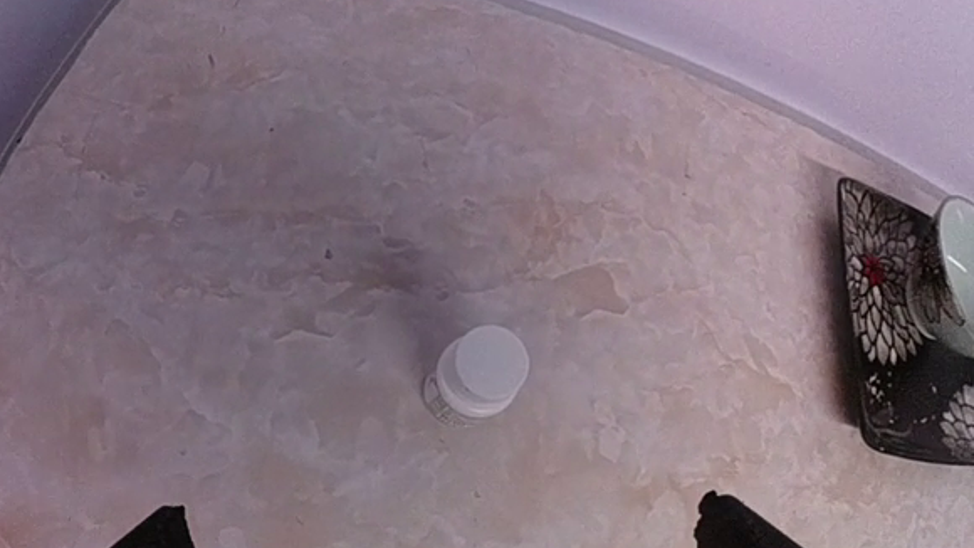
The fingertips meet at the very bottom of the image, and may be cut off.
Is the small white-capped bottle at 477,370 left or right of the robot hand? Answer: right
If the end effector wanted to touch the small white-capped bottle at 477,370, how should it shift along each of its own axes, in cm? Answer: right: 1.3 centimeters, down: 4.6 centimeters, forward: 10.9 centimeters
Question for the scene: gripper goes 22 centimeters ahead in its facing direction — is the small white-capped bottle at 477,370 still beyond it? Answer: nope
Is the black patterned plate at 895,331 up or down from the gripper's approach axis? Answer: down
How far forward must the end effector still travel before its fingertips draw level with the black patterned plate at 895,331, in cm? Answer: 20.0 centimeters
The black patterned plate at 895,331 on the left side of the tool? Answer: nope
